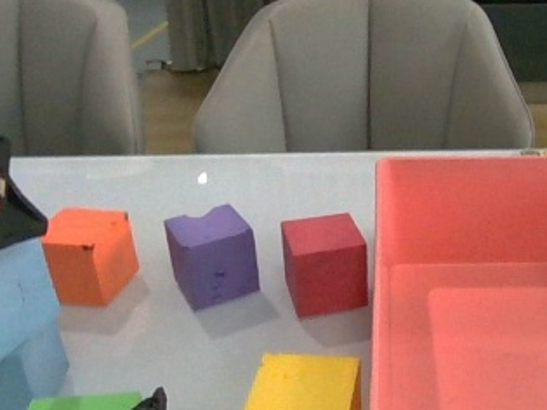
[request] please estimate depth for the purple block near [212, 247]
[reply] Depth: 56.0cm.
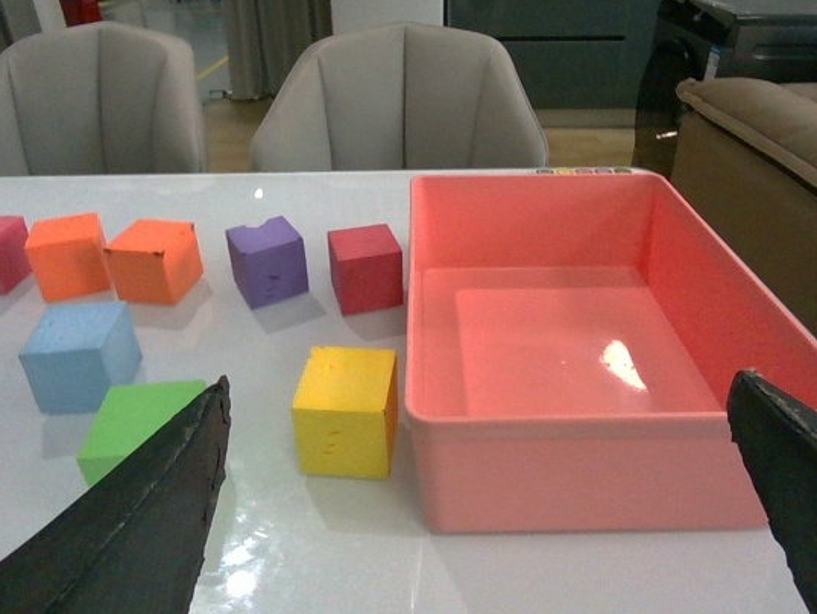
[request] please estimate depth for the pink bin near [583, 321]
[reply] Depth: 55.3cm.
